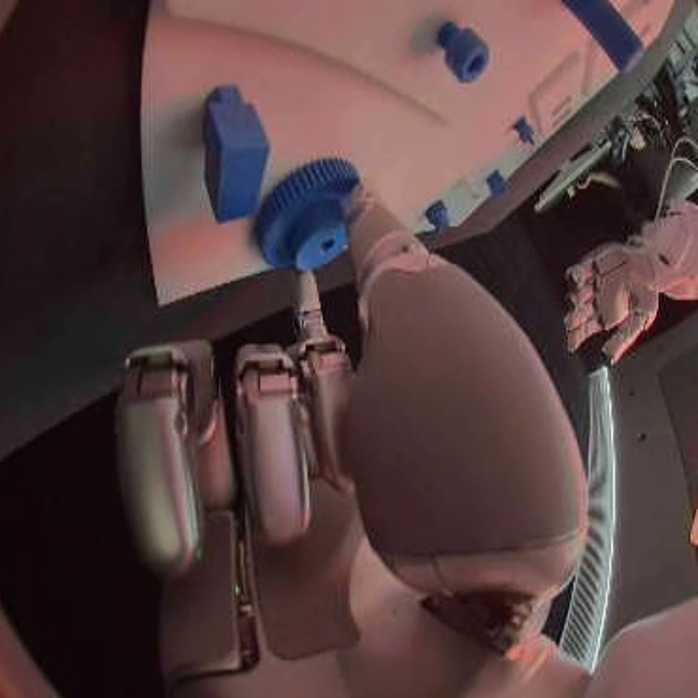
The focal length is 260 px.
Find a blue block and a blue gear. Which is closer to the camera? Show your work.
Blue block: at (238, 146), depth ~ 5.0 cm
Blue gear: at (300, 225), depth ~ 11.4 cm
Comparison: 5.0 < 11.4
Answer: blue block
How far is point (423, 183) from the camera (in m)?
0.20
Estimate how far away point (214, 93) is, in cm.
5.3
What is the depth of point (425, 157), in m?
0.16
